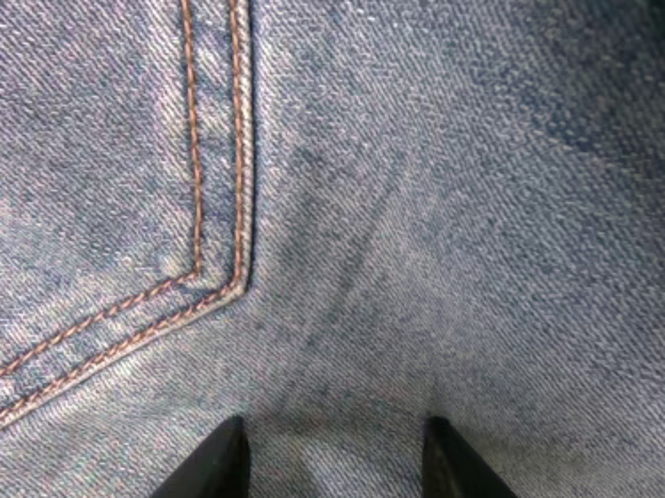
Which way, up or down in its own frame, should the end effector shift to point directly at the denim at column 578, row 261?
Move the gripper up.
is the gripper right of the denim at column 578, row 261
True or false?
False.
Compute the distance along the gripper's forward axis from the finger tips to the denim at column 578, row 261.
0.015 m from the fingertips.
